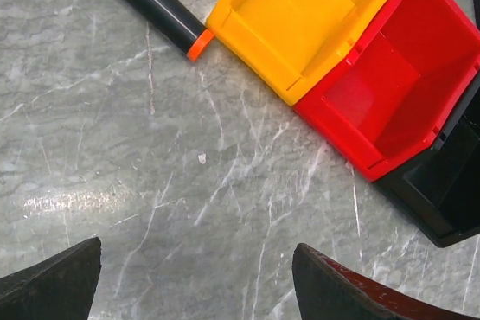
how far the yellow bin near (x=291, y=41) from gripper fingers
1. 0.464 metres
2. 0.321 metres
2
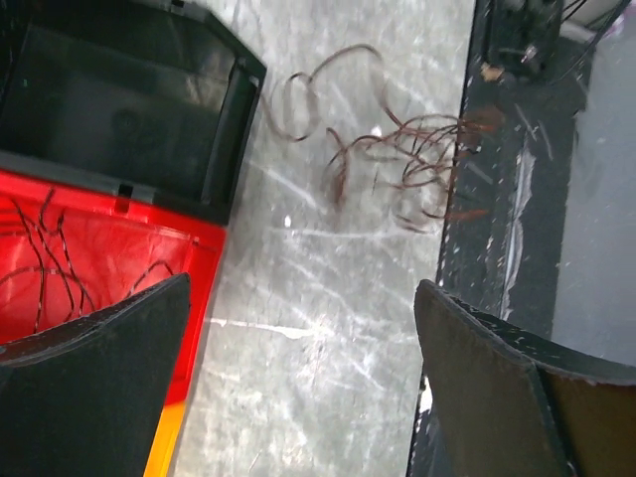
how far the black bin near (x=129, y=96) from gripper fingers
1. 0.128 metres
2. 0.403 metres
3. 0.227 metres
3
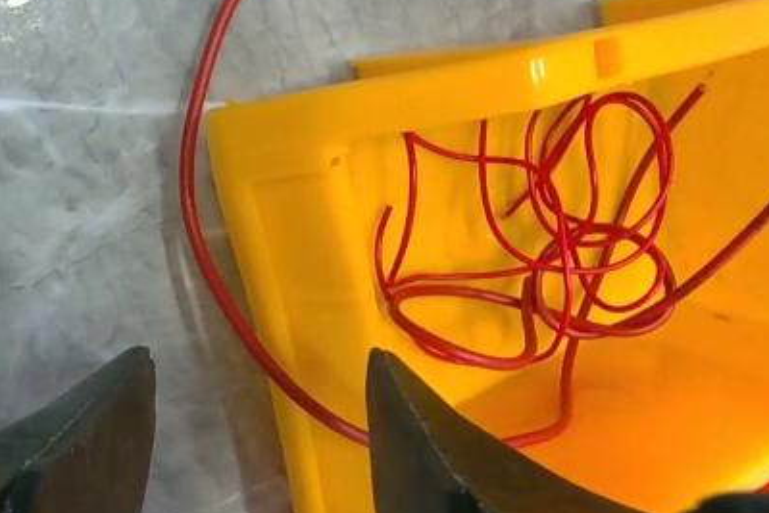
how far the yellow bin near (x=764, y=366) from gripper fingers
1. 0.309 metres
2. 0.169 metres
2
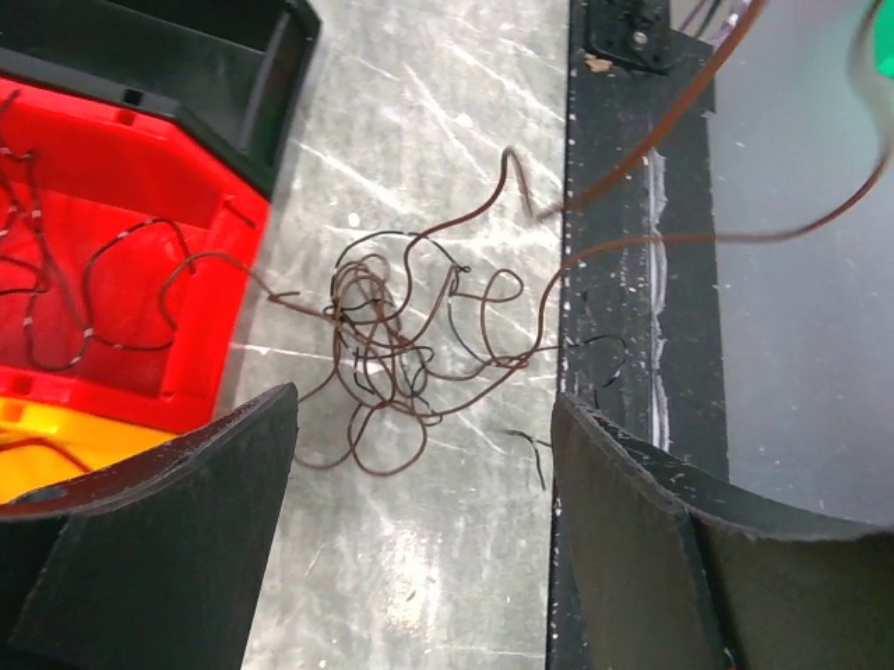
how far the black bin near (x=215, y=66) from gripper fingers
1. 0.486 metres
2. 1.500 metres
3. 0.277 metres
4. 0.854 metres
3
